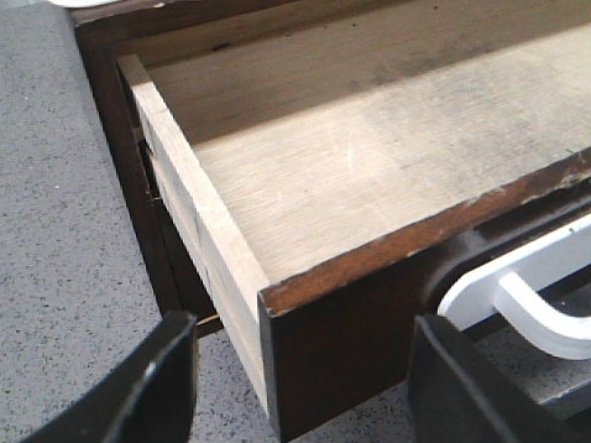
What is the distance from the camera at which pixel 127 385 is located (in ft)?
0.280

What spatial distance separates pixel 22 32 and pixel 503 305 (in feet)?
1.997

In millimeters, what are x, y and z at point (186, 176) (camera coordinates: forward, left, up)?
(212, 38, 16)

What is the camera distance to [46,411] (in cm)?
34.4

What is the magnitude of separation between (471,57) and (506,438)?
31.7 cm

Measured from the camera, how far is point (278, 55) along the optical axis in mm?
351

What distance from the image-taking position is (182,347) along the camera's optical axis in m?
0.101

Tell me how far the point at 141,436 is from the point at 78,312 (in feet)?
1.074

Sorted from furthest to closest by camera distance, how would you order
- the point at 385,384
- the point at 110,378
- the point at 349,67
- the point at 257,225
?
the point at 349,67
the point at 257,225
the point at 385,384
the point at 110,378

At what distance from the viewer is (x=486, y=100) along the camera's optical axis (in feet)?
1.079

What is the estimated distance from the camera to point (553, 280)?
8.36 inches

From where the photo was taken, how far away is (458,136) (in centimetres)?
31.0

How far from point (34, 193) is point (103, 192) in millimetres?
52

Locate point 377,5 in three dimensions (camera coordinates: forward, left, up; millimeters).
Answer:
(385, -53, 139)

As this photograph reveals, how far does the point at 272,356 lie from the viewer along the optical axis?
0.165 metres

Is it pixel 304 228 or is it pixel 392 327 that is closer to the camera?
pixel 392 327

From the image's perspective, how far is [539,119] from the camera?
31.9 cm

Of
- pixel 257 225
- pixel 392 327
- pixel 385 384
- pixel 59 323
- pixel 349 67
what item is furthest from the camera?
pixel 59 323

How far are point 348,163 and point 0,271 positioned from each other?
0.844 ft

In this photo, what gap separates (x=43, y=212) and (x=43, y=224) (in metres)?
0.013

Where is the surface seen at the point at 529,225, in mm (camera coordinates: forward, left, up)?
(187, -72, -1)

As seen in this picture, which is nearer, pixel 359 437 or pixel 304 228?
pixel 304 228

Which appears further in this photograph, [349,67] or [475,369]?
[349,67]
